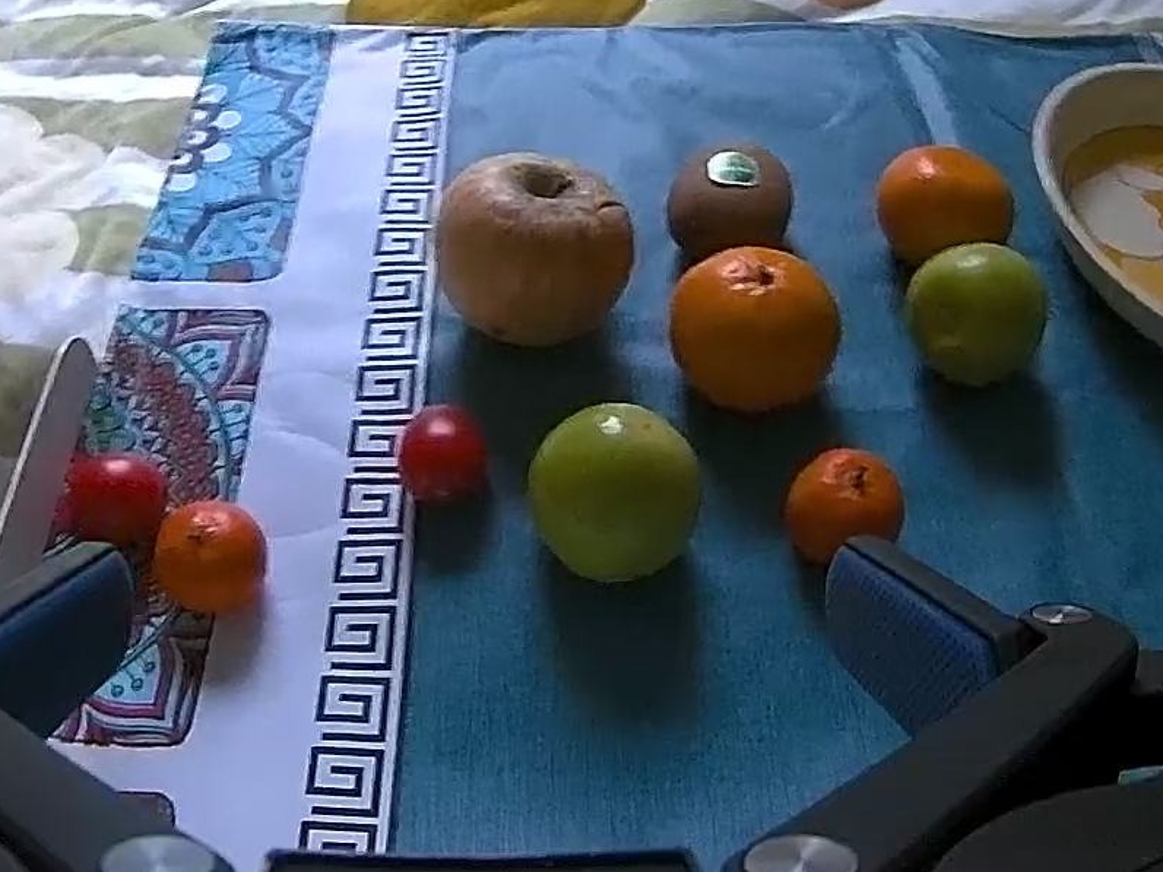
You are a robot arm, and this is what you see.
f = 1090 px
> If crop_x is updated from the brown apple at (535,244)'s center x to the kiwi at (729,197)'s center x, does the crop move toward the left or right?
right
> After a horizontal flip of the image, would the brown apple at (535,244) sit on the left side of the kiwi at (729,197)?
no
